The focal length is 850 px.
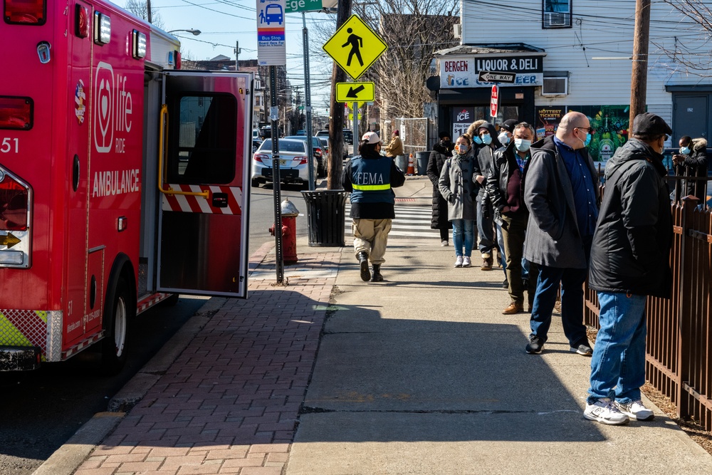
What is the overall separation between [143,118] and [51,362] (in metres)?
2.62

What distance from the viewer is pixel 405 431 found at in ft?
16.7

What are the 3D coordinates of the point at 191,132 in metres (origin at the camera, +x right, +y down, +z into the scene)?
(-1.46, -0.93, 7.55)

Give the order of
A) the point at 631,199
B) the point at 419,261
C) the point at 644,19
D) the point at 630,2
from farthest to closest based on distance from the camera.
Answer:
1. the point at 630,2
2. the point at 644,19
3. the point at 419,261
4. the point at 631,199

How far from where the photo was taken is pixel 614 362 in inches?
204

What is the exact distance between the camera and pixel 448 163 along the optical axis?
11758 mm

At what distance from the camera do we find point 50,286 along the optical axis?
5.33m

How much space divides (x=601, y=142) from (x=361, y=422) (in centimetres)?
2654

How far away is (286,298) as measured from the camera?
9609mm

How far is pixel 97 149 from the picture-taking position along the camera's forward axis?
19.5ft

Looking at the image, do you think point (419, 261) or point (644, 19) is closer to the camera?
point (419, 261)

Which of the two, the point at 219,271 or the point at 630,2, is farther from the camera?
the point at 630,2

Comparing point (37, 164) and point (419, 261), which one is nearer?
point (37, 164)

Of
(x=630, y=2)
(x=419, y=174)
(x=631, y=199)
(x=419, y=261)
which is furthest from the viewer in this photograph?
(x=419, y=174)

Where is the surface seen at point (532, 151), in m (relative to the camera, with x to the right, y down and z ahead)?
(1.37, -0.67, 6.55)

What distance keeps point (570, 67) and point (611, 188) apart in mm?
25640

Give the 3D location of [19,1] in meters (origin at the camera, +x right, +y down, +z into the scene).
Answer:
(-2.08, -1.46, 5.25)

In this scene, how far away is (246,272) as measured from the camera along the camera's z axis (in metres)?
7.51

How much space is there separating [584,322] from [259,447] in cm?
428

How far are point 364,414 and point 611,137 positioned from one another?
26.4 m

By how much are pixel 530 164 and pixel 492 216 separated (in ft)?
13.3

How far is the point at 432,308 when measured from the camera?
28.8 ft

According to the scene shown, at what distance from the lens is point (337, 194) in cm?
1329
